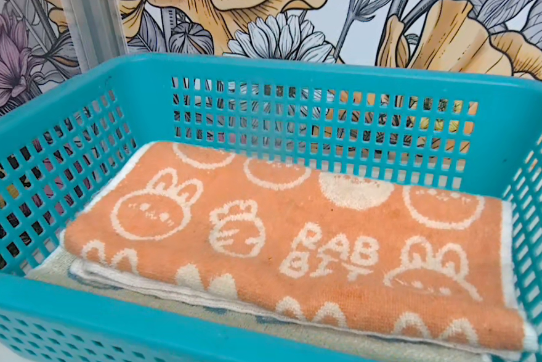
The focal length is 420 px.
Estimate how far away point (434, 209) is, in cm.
26.6
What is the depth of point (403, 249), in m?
0.25
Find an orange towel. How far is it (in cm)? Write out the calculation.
Position in the image: (276, 239)
Edges: (88, 206), (511, 280)
Apparent size = sqrt((511 - 88)**2 + (280 - 206)**2) = 429 px
Actual size ~ 25.6 cm
Distance = focal length * actual size / apparent size = 420 * 25.6 / 429 = 25.1 cm
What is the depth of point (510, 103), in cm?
29.3
